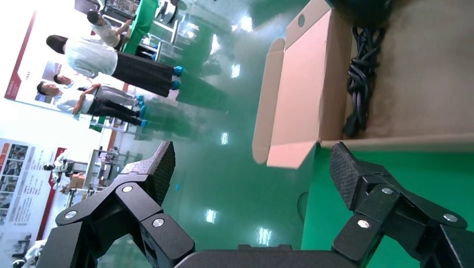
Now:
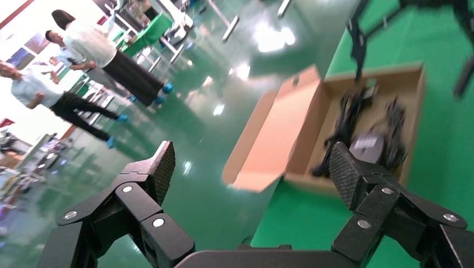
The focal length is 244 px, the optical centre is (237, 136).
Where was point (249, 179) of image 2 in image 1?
[282, 156]
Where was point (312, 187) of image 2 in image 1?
[359, 147]
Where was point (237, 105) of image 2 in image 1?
[252, 59]
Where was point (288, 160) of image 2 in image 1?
[320, 122]
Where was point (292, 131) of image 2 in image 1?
[314, 84]
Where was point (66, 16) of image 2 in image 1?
[59, 39]
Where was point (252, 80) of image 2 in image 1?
[258, 28]
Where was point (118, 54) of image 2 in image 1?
[120, 56]
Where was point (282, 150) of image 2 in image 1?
[309, 110]
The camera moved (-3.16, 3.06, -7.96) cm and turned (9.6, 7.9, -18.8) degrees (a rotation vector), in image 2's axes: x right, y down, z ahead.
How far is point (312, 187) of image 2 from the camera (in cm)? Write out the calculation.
Match in image 1: (359, 147)
Lens distortion: small
With the camera's turn undone = (359, 147) rotated by (-9.6, -7.9, 18.8) degrees = (307, 219)
Shift in y = 219 - 187 = 32 px
Pixels from centre = 219 - 136 = 83 px
Depth = (focal length * move down - pixels from centre * move ahead) / shift = (244 * 3.06 - 83 * (-7.96)) / 32 = (746.64 - (-660.68)) / 32 = 1407.32 / 32 = 44.0 cm
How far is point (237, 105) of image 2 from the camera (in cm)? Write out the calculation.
Match in image 1: (252, 59)
Lens distortion: small
With the camera's turn undone = (252, 59) rotated by (-9.6, -7.9, 18.8) degrees = (235, 105)
Shift in x = 235 - 237 = -2 px, too small to triangulate
Estimated depth ~ 222.9 cm
